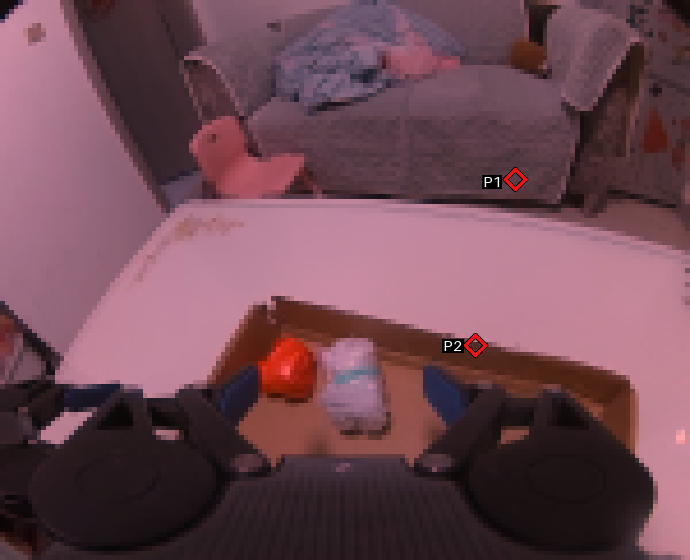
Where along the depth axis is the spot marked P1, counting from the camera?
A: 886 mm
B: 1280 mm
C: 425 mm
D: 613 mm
A: 886 mm
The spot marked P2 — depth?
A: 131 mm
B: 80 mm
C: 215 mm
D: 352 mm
C: 215 mm
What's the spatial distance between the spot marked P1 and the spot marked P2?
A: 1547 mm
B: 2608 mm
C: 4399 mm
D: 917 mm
D: 917 mm
